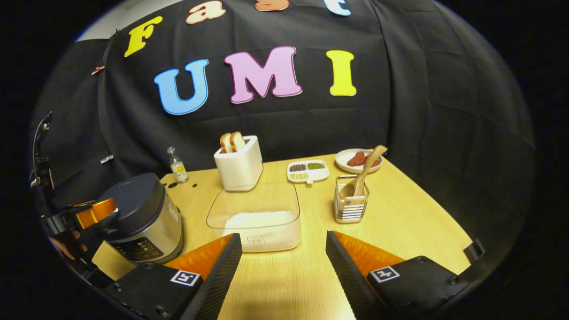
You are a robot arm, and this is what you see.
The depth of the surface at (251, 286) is 259 mm.
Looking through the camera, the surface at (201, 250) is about 99 mm away.
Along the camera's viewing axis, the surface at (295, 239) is 353 mm out.
